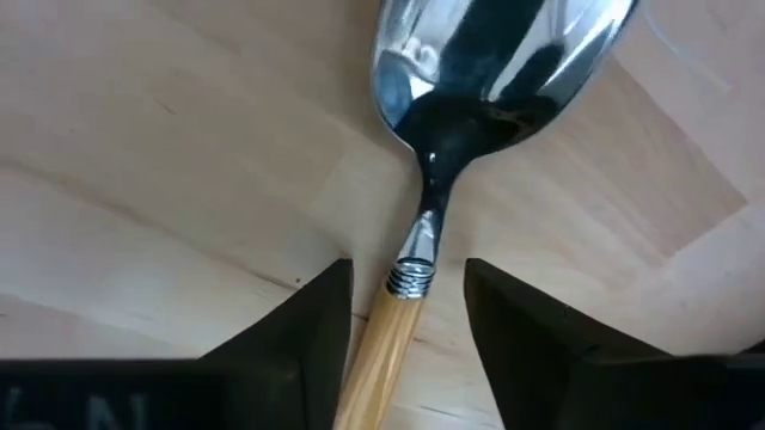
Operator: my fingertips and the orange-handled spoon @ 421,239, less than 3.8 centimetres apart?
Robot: yes
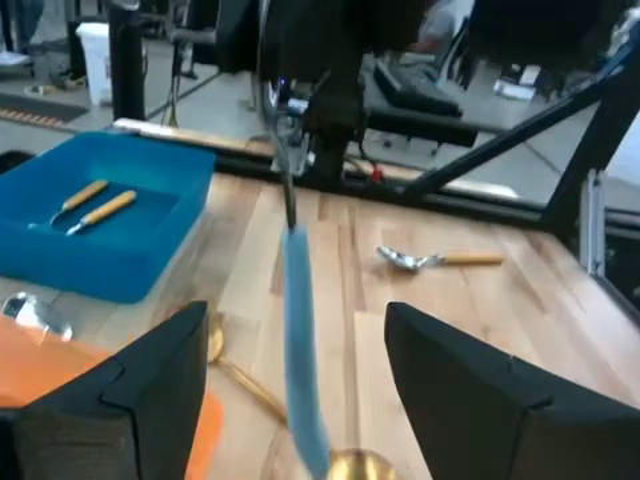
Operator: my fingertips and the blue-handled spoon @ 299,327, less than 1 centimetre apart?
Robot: no
